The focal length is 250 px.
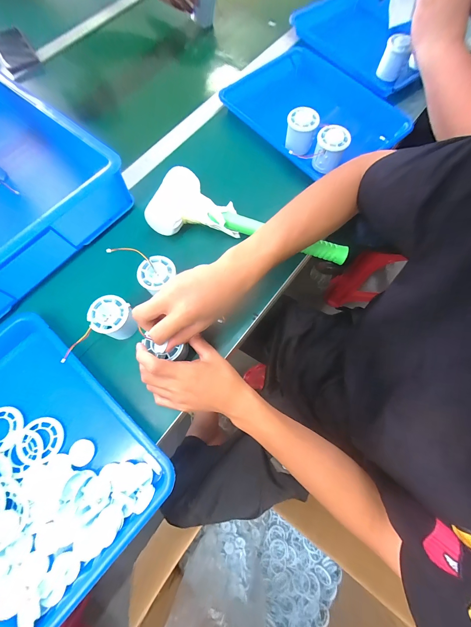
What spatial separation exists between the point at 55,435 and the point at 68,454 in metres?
0.033

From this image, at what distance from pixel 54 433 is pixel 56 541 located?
0.122 metres

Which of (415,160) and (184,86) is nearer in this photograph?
(415,160)

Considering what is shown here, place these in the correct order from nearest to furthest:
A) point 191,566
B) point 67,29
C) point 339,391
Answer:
point 339,391, point 191,566, point 67,29

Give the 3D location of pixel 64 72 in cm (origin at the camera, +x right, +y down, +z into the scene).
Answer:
(-67.2, -94.6, 99.9)

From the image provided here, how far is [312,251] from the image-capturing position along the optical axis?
0.424 meters

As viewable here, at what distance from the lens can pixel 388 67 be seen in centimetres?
56.8

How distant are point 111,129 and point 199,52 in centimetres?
71.6

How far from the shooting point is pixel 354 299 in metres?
1.085

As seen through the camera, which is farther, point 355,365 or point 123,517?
point 355,365

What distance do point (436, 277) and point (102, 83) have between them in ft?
4.538

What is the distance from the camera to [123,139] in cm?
130.1

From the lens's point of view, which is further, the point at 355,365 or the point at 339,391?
the point at 339,391

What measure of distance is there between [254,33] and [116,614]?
1.879 m

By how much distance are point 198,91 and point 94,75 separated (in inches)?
16.79

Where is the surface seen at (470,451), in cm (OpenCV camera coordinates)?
(18.3, 10.8, 19.8)

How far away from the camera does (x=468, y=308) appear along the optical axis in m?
0.208

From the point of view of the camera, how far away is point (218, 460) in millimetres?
592

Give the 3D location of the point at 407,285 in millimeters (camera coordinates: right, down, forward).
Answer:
(179, -29, 265)

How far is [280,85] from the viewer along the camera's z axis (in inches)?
24.57

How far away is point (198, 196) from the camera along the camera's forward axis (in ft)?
1.410

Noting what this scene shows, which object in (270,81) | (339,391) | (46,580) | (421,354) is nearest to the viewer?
(421,354)

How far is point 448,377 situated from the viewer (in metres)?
0.221
